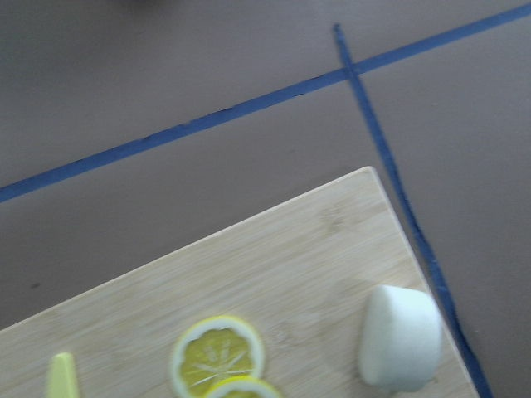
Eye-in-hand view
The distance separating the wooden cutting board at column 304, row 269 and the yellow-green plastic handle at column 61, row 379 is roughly 17 cm.
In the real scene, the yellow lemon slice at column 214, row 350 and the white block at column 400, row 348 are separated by 12 cm, point to point.
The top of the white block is 6 cm above the work surface.
